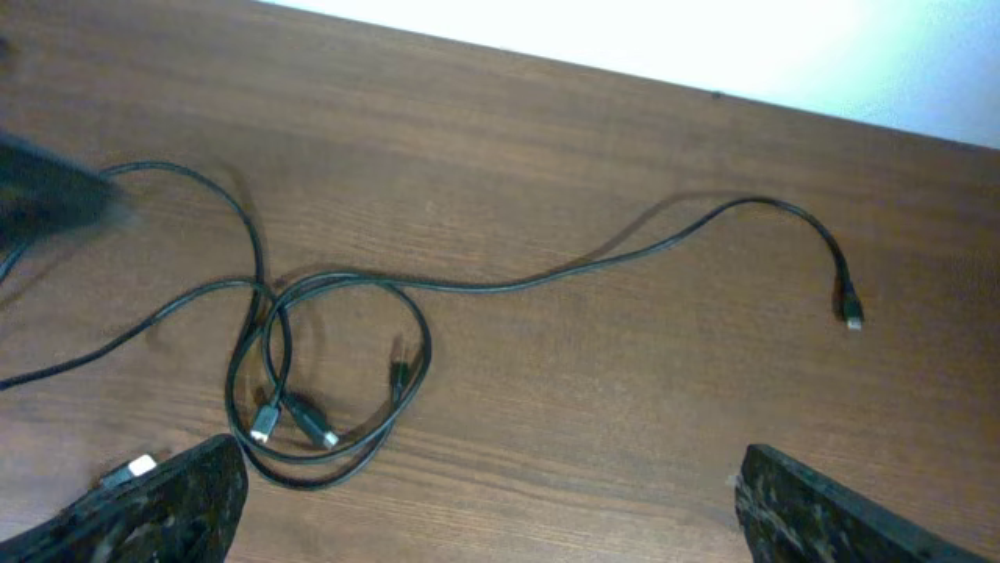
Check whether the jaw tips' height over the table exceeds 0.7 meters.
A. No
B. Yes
A. No

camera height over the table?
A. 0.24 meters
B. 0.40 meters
B. 0.40 meters

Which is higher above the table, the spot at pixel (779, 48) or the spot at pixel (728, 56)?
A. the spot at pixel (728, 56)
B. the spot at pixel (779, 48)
B. the spot at pixel (779, 48)

